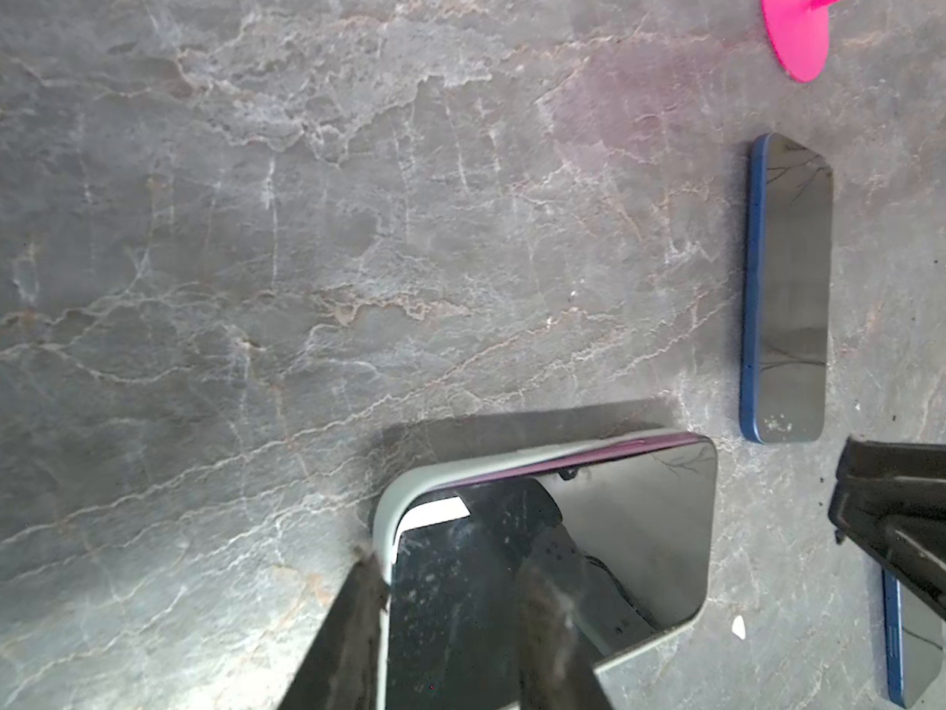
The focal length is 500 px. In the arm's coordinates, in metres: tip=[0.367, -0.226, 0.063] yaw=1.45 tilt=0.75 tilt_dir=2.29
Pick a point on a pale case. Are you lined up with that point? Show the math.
Pale case: at (388, 505)
Spot straight below the gripper: (340, 505)
Error right in the picture ≈ 0.011 m
Error up in the picture ≈ -0.001 m
Picture right, in the arm's axes = (cos(yaw), sin(yaw)) = (cos(1.45), sin(1.45)) = (0.121, 0.993)
Picture up, in the arm's axes = (-sin(yaw), cos(yaw)) = (-0.993, 0.121)
Move = error right · picture right + error up · picture up = 0.011 · (0.121, 0.993) + (-0.001) · (-0.993, 0.121) = (0.002, 0.011) m
New position = tip + move = (0.367, -0.226) + (0.002, 0.011) = (0.369, -0.215) m
Distance to move = √(0.002² + 0.011²) = 0.011 m
Lined up (within 0.02 m)? 0.011 < 0.02, so yes
